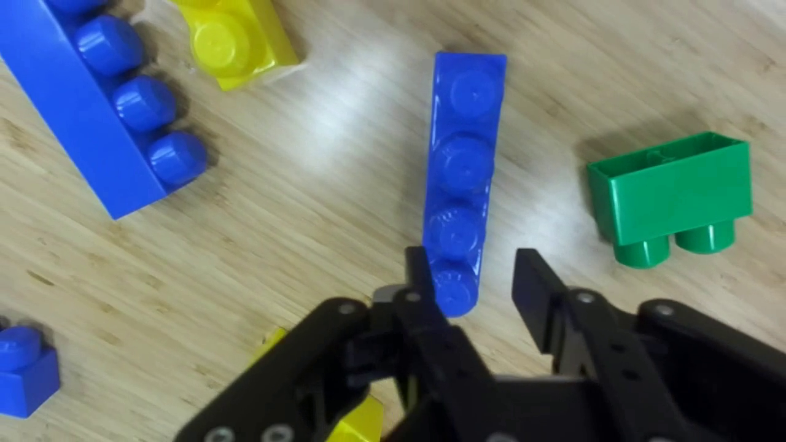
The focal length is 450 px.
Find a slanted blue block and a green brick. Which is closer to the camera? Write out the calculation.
Slanted blue block: at (468, 72), depth: about 18.4 cm
Green brick: at (670, 189), depth: about 21.8 cm
Depths: 18.4 < 21.8
Closer: slanted blue block
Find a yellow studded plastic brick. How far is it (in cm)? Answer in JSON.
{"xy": [241, 46], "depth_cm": 19.1}
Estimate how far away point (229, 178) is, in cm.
26.9
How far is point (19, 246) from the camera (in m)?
0.296
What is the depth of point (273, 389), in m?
0.089
